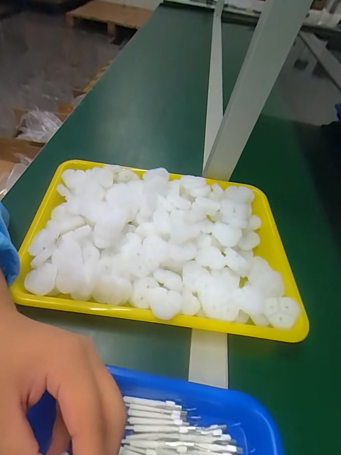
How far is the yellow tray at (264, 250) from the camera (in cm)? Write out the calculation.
Edge pixels: (11, 285), (310, 327)
Physical size ~ 40.2 cm
Size in pixels = sqrt((310 - 11)**2 + (327 - 285)**2) = 302 px
Focal length ~ 270 px
Depth = focal length * physical size / size in pixels = 270 * 40.2 / 302 = 35.9 cm
